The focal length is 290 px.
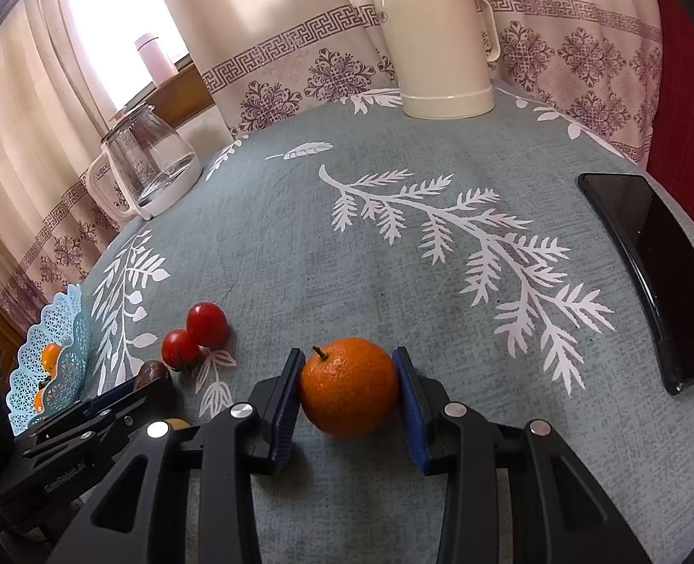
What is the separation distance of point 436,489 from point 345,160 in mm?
277

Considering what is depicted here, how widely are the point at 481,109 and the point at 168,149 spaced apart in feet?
1.637

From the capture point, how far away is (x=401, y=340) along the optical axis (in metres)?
0.135

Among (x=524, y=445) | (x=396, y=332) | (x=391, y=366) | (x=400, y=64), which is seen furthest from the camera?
(x=400, y=64)

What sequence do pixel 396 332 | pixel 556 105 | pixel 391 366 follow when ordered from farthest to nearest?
pixel 556 105 → pixel 396 332 → pixel 391 366

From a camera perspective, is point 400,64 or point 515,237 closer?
point 515,237

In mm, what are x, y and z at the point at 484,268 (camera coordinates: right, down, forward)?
(74, -7, 144)

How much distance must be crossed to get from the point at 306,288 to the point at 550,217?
16.4cm

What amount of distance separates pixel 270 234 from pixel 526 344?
0.201 m

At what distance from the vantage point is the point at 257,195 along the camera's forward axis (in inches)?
11.29

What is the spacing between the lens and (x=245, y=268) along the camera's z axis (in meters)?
0.215

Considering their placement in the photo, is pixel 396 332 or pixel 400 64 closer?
pixel 396 332

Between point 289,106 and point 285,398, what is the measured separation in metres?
0.593

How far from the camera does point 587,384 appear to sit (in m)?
0.086

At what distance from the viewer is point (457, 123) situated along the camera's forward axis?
10.50 inches

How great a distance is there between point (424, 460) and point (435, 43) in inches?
13.87

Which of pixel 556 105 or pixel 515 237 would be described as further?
pixel 556 105

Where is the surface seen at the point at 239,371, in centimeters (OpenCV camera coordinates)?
(-6.2, 5.2, 15.4)

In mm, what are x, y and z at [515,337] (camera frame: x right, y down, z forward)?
(77, 25, 113)

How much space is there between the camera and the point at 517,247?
0.143m

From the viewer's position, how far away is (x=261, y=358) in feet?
0.509

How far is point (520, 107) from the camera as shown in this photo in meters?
0.256

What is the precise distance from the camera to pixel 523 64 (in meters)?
0.350
